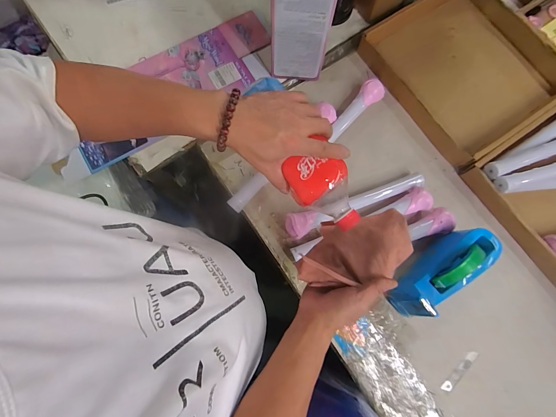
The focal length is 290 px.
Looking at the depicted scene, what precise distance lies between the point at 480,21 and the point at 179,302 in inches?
37.72

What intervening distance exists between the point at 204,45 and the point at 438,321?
0.81 meters

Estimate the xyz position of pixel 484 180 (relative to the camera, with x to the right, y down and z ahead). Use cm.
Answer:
(44.8, -6.1, 62.5)

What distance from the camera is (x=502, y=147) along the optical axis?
0.61 meters

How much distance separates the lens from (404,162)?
65.8cm

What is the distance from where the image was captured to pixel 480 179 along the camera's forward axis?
629mm

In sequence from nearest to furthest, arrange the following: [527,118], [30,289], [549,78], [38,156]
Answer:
[30,289], [38,156], [527,118], [549,78]

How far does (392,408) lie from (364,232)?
14.74 inches

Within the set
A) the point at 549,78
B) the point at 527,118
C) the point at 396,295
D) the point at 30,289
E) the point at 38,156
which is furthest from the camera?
the point at 549,78

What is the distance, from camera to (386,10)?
70.4 cm

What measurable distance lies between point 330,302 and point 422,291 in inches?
10.53

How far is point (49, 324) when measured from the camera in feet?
0.56

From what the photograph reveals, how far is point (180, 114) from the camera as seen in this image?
29.8 cm

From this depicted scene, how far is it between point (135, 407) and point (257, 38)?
757 mm

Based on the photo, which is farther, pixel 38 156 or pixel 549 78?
pixel 549 78

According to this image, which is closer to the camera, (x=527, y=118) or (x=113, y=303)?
(x=113, y=303)

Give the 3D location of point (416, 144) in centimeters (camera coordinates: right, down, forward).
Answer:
(31.8, -14.7, 66.2)

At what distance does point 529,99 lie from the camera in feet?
2.35

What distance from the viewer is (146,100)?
0.972 ft

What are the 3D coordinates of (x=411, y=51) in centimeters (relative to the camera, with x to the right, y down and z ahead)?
(32.5, -38.4, 70.3)

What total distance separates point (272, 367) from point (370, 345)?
297mm

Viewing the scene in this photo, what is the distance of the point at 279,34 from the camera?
0.56 meters

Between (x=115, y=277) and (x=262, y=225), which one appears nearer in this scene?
(x=115, y=277)
